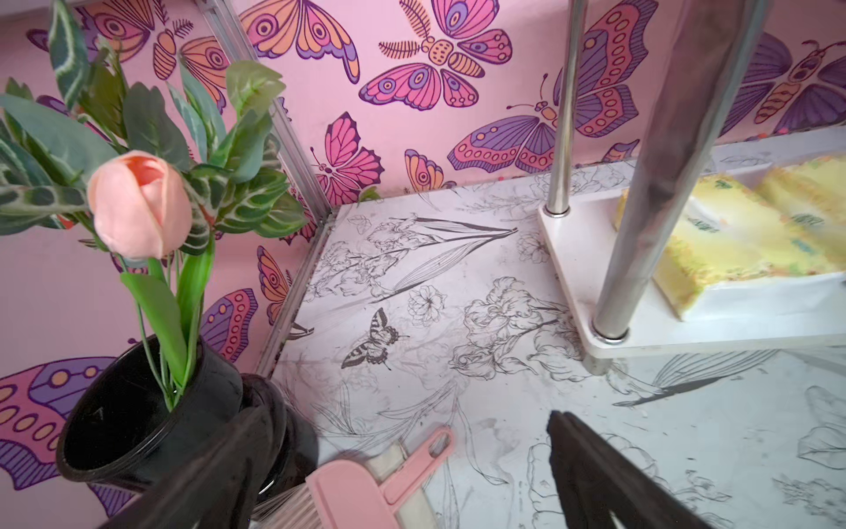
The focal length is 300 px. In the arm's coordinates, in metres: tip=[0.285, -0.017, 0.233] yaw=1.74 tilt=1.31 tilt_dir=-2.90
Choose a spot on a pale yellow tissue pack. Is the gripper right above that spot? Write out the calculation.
Pale yellow tissue pack: pixel (741, 263)
Where the gripper would land: below the picture
Error right in the picture: about 0.224 m
Error up in the picture: about 0.121 m
Picture right, in the arm's axes = (cos(yaw), sin(yaw)) = (cos(1.74), sin(1.74)) = (-0.168, 0.986)
Picture up, in the arm's axes = (-sin(yaw), cos(yaw)) = (-0.986, -0.168)
Move = error right * picture right + error up * picture up = 0.224 * (-0.168, 0.986) + 0.121 * (-0.986, -0.168) = (-0.157, 0.201) m
Target = tip + move = (0.285, -0.017) + (-0.157, 0.201) = (0.128, 0.184) m
Distance to move = sqrt((-0.157)^2 + 0.201^2) = 0.255 m
Lined up (within 0.02 m)? 0.255 >= 0.02, so no
